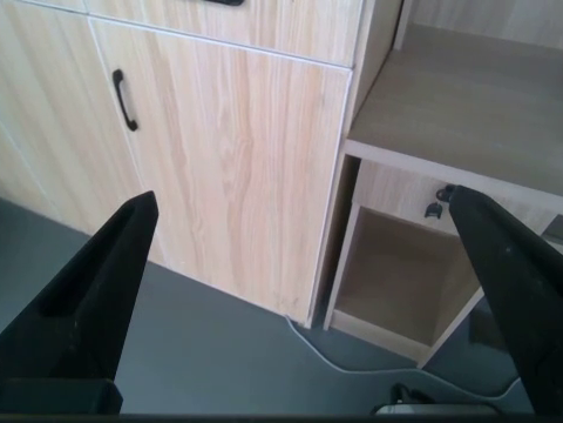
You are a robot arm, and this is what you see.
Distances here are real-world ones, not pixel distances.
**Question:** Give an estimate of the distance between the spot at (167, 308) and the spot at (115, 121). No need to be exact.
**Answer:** I'd say 64 cm.

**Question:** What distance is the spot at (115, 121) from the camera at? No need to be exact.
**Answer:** 78 cm from the camera.

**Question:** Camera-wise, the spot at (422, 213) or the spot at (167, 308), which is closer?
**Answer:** the spot at (422, 213)

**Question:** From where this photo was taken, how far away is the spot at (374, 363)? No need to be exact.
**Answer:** 109 cm or so.

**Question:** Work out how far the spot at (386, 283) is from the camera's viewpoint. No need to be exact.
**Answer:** Estimated at 111 cm.

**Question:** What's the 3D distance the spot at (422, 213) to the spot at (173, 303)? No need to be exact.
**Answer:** That's roughly 85 cm.

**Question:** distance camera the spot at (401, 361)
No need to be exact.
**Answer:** I'd say 110 cm.

